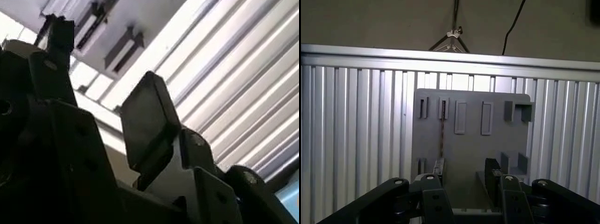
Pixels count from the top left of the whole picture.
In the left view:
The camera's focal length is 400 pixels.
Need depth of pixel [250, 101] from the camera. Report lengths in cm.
38.3
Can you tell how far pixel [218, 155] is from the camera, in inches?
16.5
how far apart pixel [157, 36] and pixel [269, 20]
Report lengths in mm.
92
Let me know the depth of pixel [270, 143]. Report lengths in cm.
41.4
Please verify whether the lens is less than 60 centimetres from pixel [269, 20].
yes
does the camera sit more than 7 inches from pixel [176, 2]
yes
